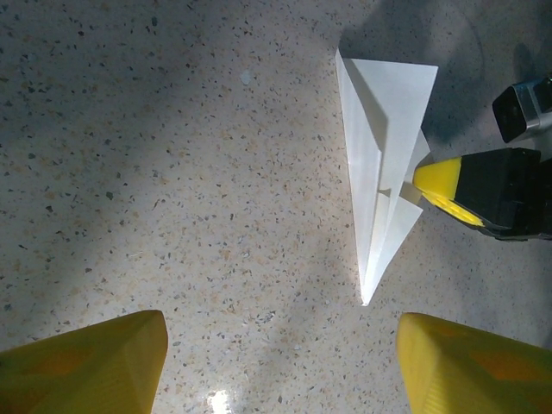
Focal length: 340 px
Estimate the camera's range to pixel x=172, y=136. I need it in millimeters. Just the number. 199
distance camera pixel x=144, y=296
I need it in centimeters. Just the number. 18.6
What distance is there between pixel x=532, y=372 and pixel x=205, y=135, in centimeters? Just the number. 19.0
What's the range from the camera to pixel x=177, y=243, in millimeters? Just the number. 198
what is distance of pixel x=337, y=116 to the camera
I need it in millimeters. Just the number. 274
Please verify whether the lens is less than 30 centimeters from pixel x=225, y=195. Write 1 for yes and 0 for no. 1
